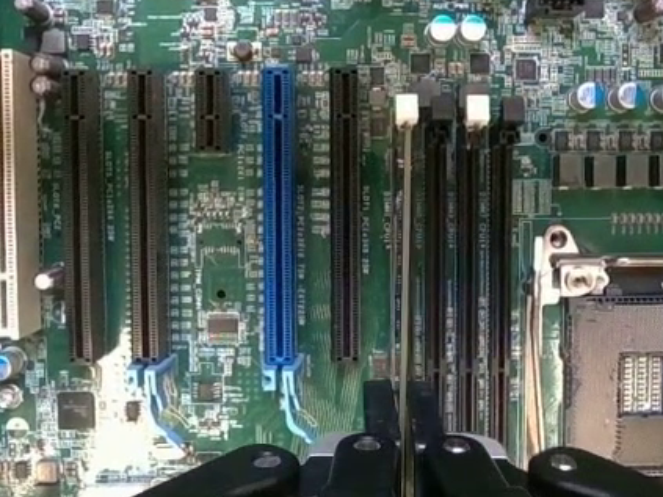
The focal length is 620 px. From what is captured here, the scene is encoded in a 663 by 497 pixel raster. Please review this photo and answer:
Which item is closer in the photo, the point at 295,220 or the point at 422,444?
the point at 422,444

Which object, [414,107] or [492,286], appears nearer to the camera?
[414,107]

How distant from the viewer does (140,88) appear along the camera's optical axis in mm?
185

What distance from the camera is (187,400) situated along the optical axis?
0.203 metres

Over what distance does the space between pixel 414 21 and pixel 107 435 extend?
166mm

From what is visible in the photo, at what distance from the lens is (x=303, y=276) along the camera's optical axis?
199 millimetres

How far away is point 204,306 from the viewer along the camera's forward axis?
0.200m

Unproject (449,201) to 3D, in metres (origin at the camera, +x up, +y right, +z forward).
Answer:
(0.015, 0.037, 0.193)

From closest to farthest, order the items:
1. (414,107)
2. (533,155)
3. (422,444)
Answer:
(422,444) → (414,107) → (533,155)

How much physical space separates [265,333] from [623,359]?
0.114 meters

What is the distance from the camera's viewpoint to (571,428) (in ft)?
0.653

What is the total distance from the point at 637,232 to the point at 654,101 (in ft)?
0.138

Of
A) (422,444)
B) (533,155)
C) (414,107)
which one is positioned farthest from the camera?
(533,155)

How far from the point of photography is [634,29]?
0.189 metres

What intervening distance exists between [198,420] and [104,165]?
87mm

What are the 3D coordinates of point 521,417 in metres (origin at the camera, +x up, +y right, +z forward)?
(-0.054, 0.061, 0.199)

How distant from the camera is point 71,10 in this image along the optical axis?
7.57 inches

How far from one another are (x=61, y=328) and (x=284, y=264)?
3.03 inches

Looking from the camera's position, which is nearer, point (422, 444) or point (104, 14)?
point (422, 444)

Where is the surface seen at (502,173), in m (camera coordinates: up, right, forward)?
(0.024, 0.053, 0.190)

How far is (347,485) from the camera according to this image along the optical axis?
0.095 m

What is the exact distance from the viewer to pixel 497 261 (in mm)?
194
